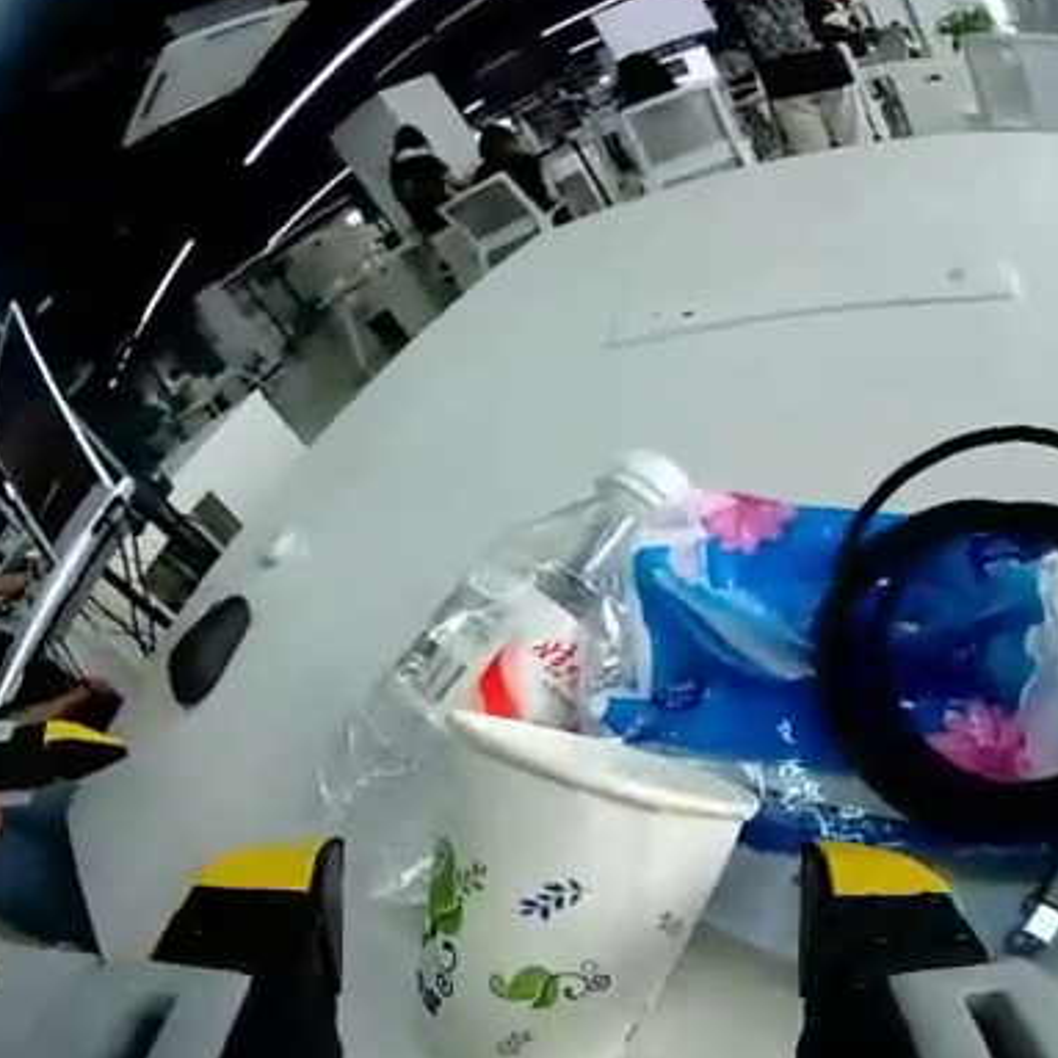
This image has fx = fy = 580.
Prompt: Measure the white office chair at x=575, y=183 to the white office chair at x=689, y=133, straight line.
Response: 129.4 cm

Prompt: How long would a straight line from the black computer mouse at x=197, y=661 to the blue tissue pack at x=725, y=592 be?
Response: 39.2 cm

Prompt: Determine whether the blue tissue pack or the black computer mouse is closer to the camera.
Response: The blue tissue pack

